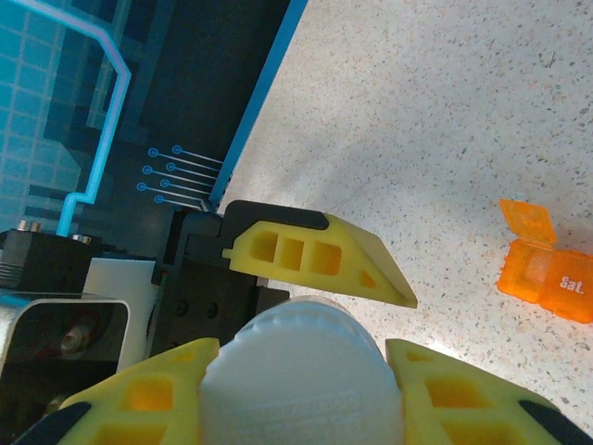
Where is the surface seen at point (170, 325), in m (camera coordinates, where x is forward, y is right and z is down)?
(0.145, -0.051, 0.040)

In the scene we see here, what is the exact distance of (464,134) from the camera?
1.032ft

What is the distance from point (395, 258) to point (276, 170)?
10.37 inches

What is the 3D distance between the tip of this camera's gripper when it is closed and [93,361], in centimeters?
6.4

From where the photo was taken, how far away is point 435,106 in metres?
0.344

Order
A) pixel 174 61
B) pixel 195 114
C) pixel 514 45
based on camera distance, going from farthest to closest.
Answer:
pixel 195 114
pixel 174 61
pixel 514 45

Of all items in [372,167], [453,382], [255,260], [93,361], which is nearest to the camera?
[453,382]

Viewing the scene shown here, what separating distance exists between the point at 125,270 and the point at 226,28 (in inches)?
23.40

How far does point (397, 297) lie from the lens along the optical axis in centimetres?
12.6

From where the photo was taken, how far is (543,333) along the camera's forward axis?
0.242 m

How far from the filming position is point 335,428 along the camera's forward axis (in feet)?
0.210

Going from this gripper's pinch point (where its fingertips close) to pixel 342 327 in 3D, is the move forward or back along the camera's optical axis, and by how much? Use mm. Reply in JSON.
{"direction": "back", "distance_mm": 23}

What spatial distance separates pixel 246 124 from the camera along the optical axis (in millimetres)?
684

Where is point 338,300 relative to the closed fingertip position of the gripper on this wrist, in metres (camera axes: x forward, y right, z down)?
(0.306, 0.043, 0.047)

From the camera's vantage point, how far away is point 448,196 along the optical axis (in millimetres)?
316

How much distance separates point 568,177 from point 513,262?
0.071m

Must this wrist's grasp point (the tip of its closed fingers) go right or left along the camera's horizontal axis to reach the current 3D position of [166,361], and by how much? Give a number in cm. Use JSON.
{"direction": "left", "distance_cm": 2.9}

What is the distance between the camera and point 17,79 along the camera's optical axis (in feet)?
1.719

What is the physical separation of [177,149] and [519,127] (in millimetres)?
574

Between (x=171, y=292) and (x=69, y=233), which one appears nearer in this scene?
(x=171, y=292)

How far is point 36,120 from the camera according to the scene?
0.561 meters

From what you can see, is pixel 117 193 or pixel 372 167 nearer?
pixel 372 167

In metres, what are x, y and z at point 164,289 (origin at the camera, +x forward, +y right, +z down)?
(0.148, -0.055, 0.026)

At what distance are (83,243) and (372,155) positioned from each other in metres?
0.335

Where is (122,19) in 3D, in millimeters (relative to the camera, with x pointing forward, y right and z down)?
(544, -265, -312)

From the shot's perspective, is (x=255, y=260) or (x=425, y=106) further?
(x=425, y=106)

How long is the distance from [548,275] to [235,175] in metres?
0.524
